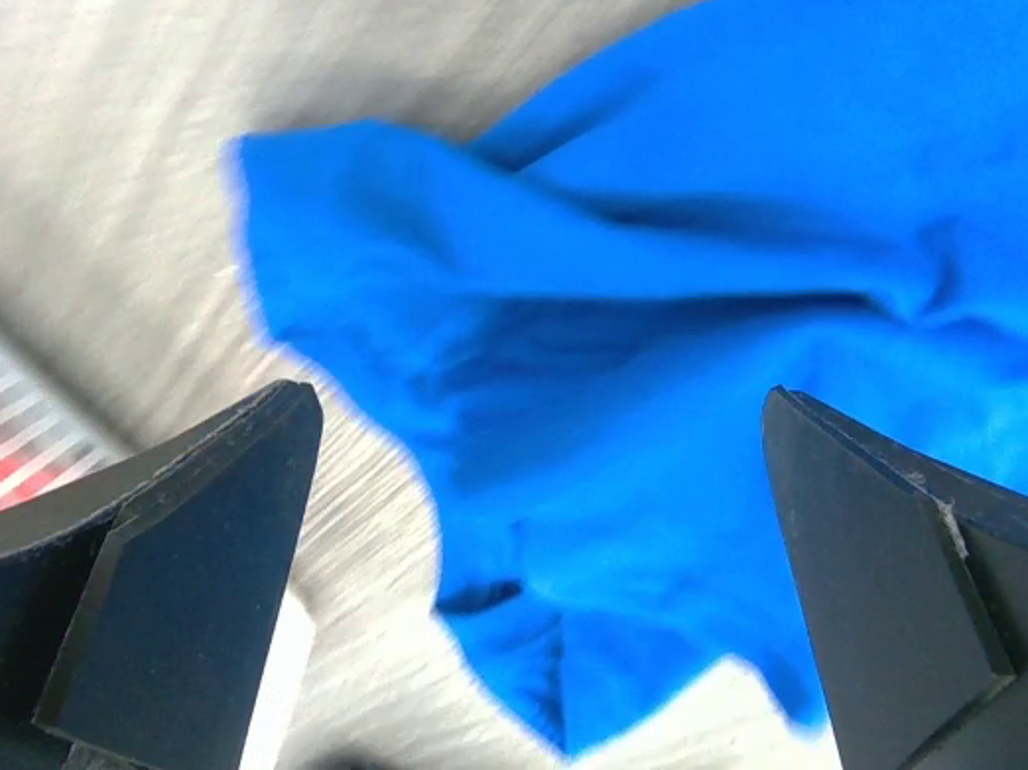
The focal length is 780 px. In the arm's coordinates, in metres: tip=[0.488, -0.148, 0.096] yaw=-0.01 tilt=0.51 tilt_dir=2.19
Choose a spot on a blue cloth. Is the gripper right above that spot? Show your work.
Blue cloth: at (877, 180)
Going straight down, the gripper lands at: (603, 292)
Gap right in the picture ~ 0.059 m
Gap up in the picture ~ 0.032 m
Picture right, in the arm's axes = (cos(yaw), sin(yaw)) = (cos(-0.01), sin(-0.01)) = (1.000, -0.010)
Picture up, in the arm's axes = (-sin(yaw), cos(yaw)) = (0.010, 1.000)
Move = gap right * picture right + gap up * picture up = 0.059 * (1.000, -0.010) + 0.032 * (0.010, 1.000) = (0.059, 0.031) m
Target = tip + move = (0.488, -0.148) + (0.059, 0.031) = (0.547, -0.117) m
Distance to move = sqrt(0.059**2 + 0.031**2) = 0.067 m
Lined up (within 0.02 m)? 0.067 >= 0.02, so no
